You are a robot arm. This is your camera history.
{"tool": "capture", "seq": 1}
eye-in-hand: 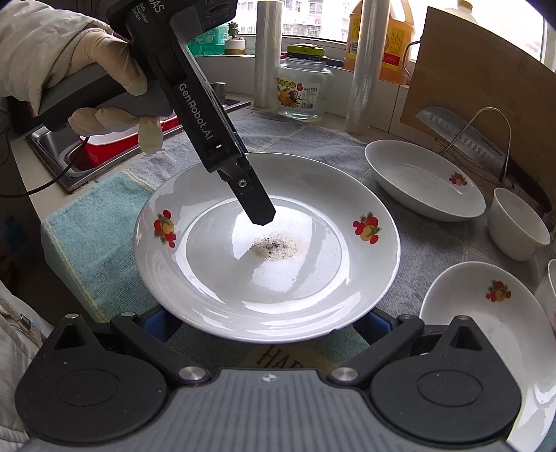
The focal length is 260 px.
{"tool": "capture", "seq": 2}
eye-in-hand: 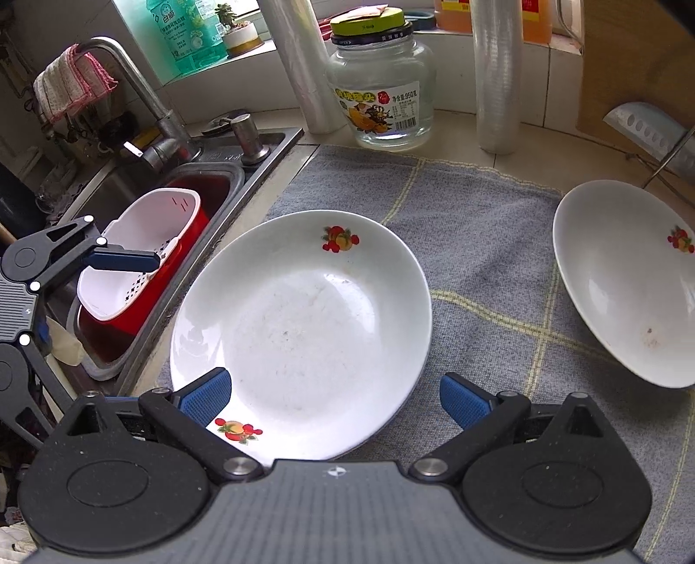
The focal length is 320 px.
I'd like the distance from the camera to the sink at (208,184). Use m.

0.411

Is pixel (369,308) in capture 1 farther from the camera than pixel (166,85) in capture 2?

nope

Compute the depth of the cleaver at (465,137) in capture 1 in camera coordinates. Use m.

0.305

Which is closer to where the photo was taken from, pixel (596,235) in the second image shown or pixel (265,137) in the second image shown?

pixel (596,235) in the second image shown

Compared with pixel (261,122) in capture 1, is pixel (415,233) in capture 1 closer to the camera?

yep

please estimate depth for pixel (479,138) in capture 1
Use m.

0.288

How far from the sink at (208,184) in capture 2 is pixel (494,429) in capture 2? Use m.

0.448

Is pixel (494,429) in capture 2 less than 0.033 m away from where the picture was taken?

nope

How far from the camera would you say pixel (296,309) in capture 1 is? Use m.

0.139

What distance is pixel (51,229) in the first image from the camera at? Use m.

0.220

